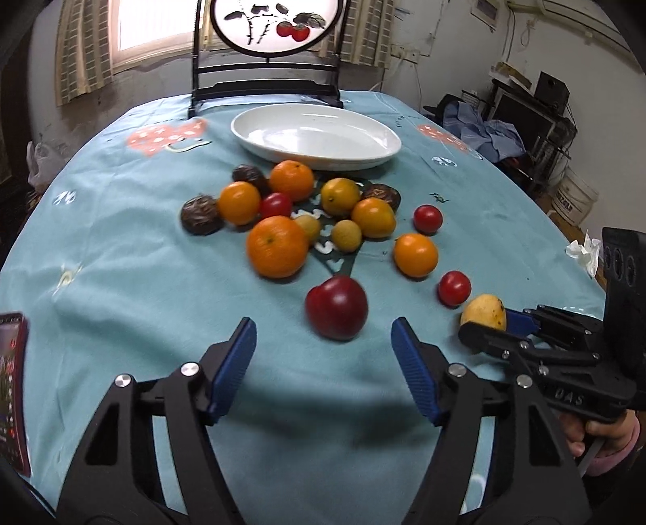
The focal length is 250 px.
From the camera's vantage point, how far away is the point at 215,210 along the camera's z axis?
20.0 cm

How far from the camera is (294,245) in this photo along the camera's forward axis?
0.556ft

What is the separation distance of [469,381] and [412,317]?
11.0 cm

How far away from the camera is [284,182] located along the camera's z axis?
22.9 cm

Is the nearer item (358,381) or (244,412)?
(244,412)

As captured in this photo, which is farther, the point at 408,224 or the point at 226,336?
the point at 408,224

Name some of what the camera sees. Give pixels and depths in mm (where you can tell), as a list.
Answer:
- phone (12,388)
- dish (315,135): 370 mm
- framed screen (267,45)
- worktop (121,259): 166 mm
- plum (336,307): 138 mm

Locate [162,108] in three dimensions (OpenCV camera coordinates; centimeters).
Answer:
(-42.2, -39.0, 46.5)

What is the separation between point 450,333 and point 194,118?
52.8 centimetres

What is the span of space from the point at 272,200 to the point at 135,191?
0.182 m

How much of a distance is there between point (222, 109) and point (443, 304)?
55.3 centimetres

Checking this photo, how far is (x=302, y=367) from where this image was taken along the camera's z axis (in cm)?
13.8

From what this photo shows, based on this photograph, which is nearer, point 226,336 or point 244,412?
point 244,412

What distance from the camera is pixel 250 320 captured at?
0.112 m

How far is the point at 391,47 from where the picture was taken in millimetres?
916

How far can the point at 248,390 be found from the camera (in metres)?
0.115

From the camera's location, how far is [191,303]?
0.155 metres

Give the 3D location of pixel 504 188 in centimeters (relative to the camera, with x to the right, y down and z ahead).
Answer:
(35.3, -13.2, 37.7)
